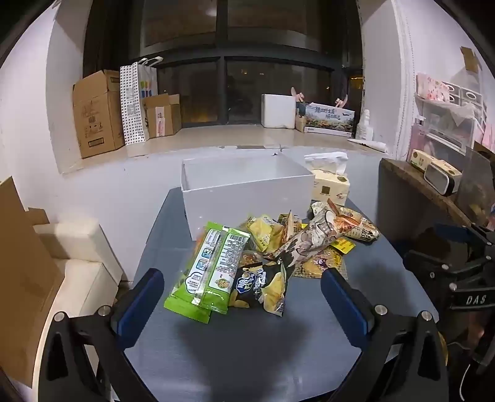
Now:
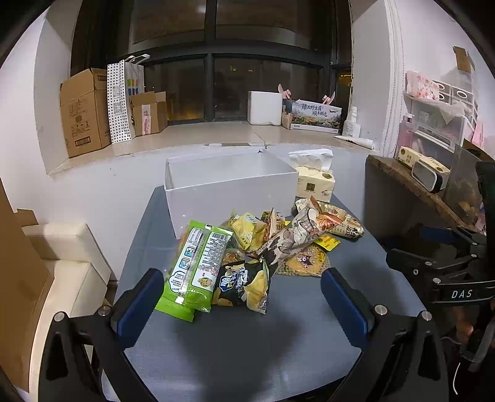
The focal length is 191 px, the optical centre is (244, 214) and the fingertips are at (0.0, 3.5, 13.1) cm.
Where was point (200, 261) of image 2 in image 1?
[217, 262]
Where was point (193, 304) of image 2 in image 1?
[209, 305]
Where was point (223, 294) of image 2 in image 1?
[240, 295]
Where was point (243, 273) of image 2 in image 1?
[261, 275]
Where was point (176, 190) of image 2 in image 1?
[192, 192]
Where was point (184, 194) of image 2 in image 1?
[201, 196]
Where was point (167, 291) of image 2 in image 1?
[183, 292]
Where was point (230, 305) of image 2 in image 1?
[247, 307]
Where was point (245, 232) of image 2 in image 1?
[263, 234]
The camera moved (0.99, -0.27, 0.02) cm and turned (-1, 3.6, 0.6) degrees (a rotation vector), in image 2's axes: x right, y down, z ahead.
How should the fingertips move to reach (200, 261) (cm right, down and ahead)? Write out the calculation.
Same point in image 1: (217, 262)
Lens distortion: small
Without the rotation = (217, 262) rotated by (1, -3.6, -0.6) degrees = (205, 259)
Shift in x = 205 - 200 = 5 px, too small to triangulate
Estimated depth ≈ 27.8 cm
Right of the camera ≈ -6.7 cm
Down from the camera ≈ 7.1 cm
Offset = (right, down, depth) - fingertips = (-6.7, 7.1, 27.8) - (0.0, 3.5, 13.1) = (-6.7, 3.6, 14.7) cm
Would the fingertips close on that exact spot? no
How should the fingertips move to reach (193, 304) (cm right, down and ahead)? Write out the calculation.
Same point in image 1: (209, 305)
Lens distortion: too large to triangulate
Estimated depth ≈ 23.7 cm
Right of the camera ≈ -7.1 cm
Down from the camera ≈ 12.5 cm
Offset = (right, down, depth) - fingertips = (-7.1, 12.5, 23.7) - (0.0, 3.5, 13.1) = (-7.1, 9.0, 10.6) cm
Would the fingertips close on that exact spot? no
